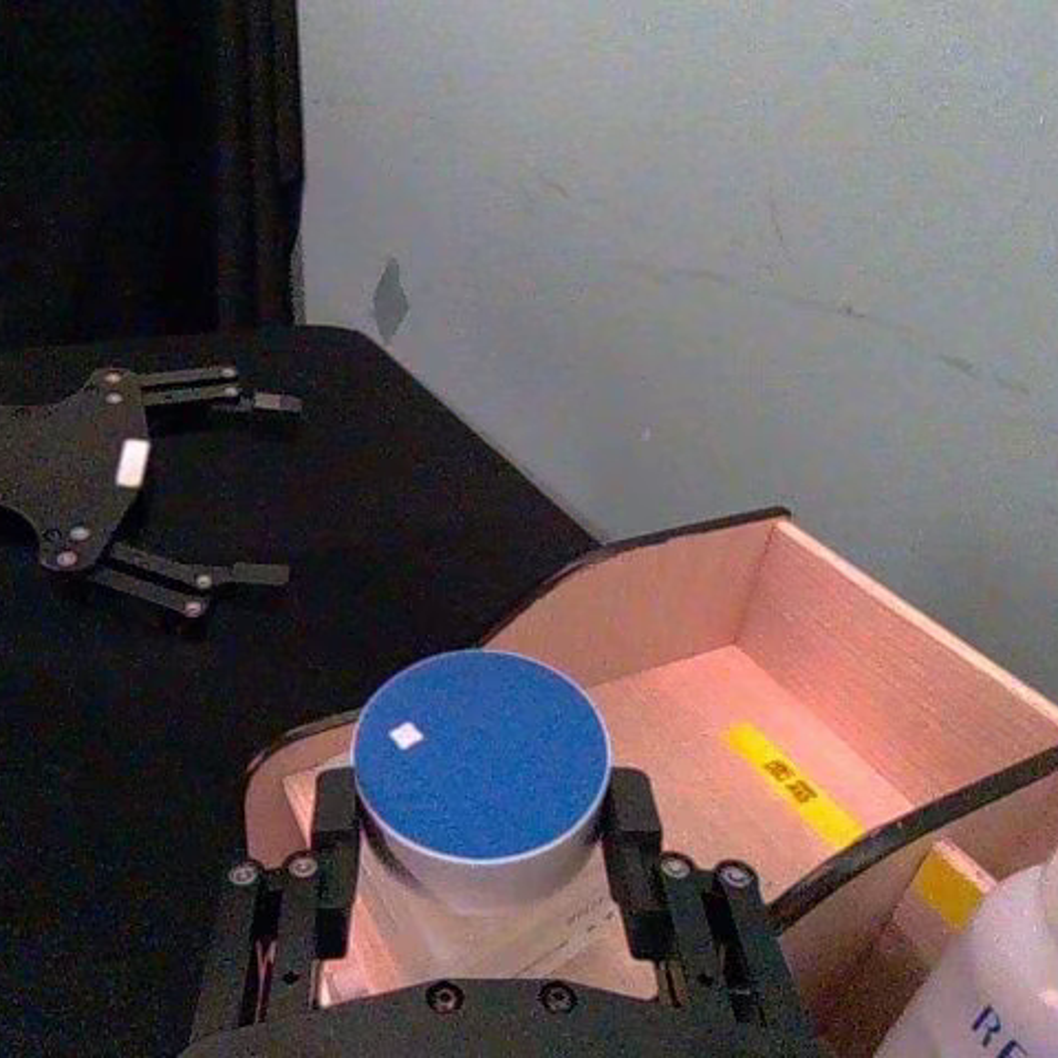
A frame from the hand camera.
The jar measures 1.8in across.
